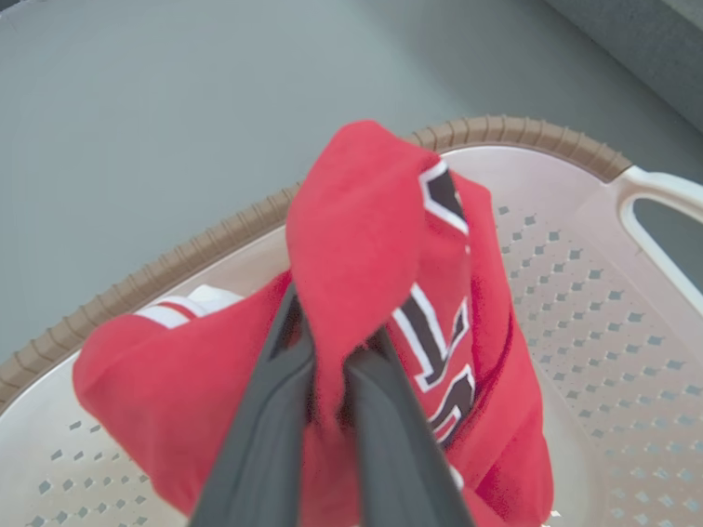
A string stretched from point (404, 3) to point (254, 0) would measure 6 inches.
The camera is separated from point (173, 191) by 16 inches.
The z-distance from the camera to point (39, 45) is 18 inches.
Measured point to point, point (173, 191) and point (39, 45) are 10 inches apart.
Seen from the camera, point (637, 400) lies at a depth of 9 inches.
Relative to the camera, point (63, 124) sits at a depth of 16 inches.
